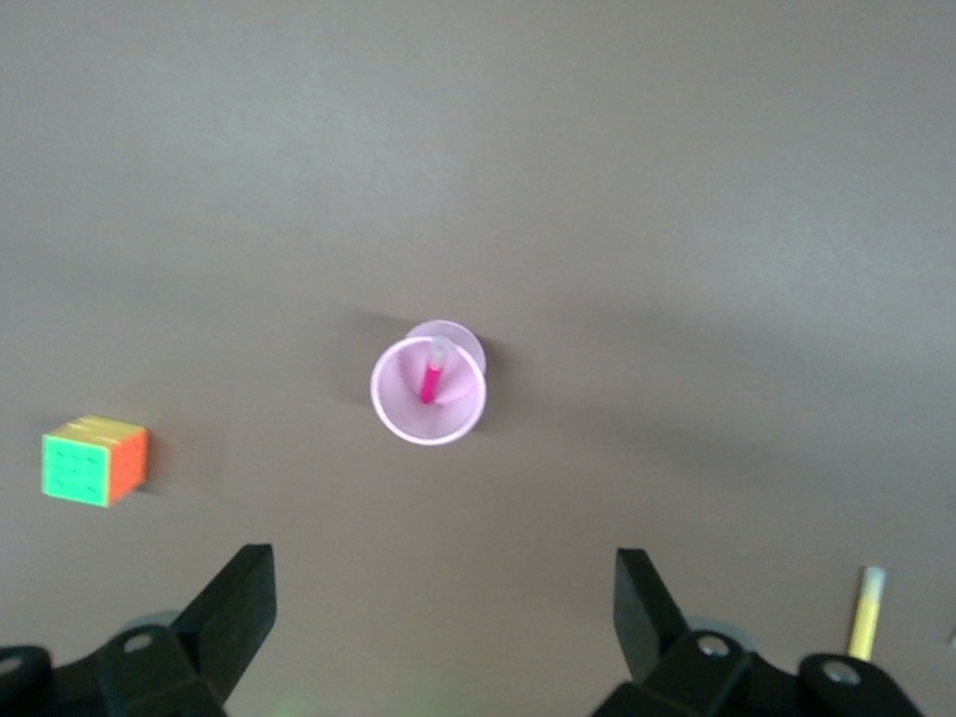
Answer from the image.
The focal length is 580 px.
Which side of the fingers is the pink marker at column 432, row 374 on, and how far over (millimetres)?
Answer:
31 millimetres left
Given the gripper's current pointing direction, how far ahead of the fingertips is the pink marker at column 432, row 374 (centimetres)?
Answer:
31.9 centimetres
